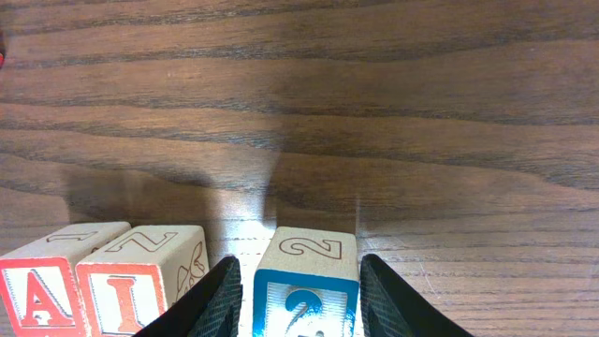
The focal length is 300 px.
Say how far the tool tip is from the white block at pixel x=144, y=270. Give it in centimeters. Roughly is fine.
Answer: 5 cm
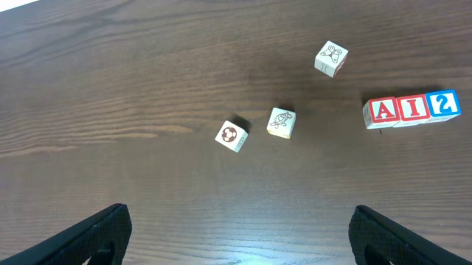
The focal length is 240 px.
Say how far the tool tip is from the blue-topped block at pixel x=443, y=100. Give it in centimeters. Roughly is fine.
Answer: 29 cm
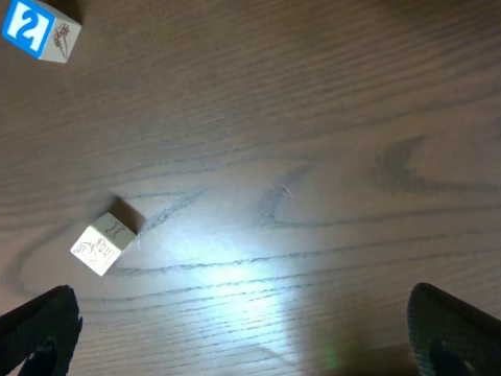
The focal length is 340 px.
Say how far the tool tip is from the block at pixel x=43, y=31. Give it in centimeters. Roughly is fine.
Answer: 22 cm
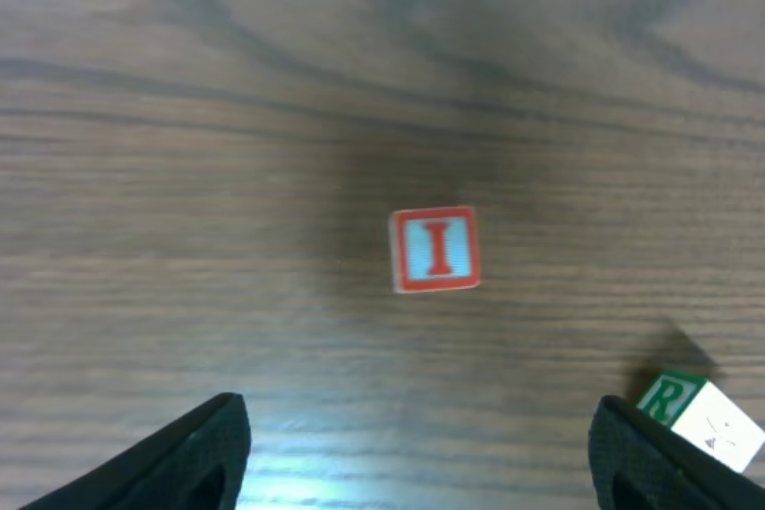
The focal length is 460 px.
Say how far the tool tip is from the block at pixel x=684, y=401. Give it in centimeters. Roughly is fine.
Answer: 13 cm
